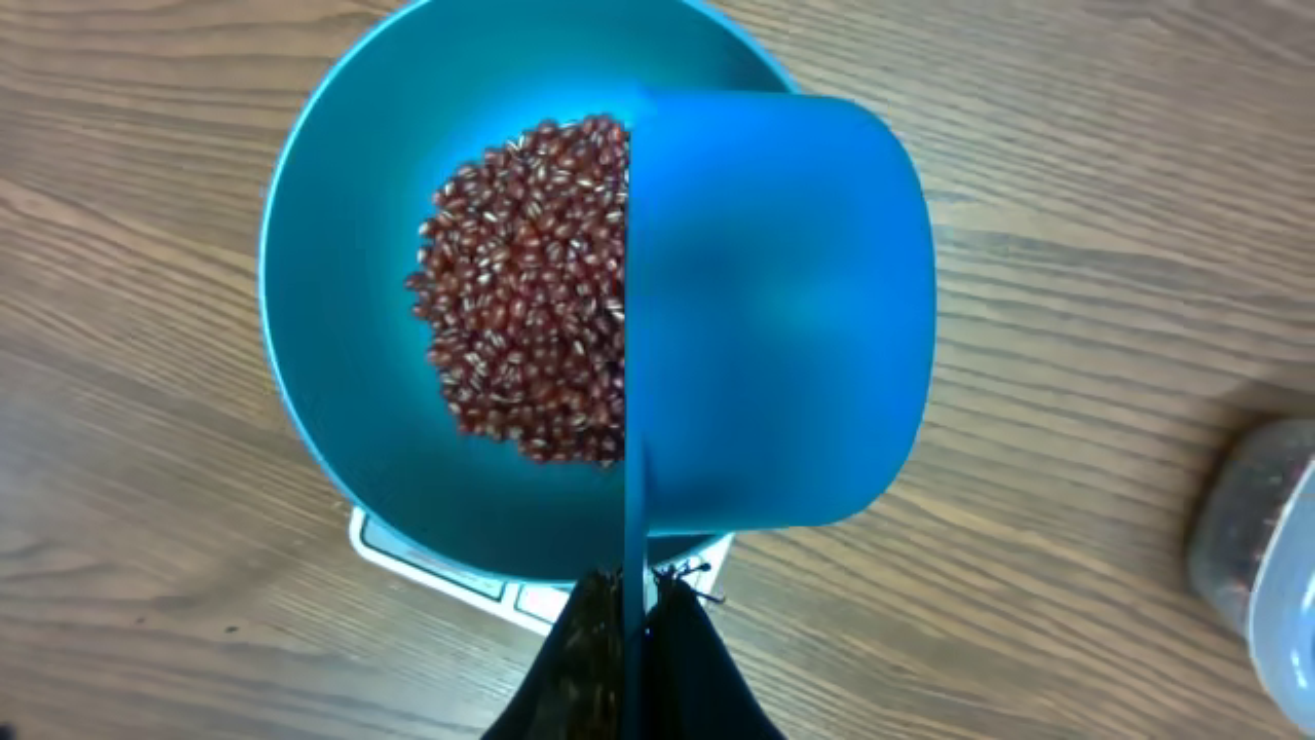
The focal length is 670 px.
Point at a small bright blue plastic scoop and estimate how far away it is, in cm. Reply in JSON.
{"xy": [771, 309], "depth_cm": 9.3}
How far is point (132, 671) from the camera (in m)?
0.322
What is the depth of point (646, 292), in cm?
9.2
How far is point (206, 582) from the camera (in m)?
0.313
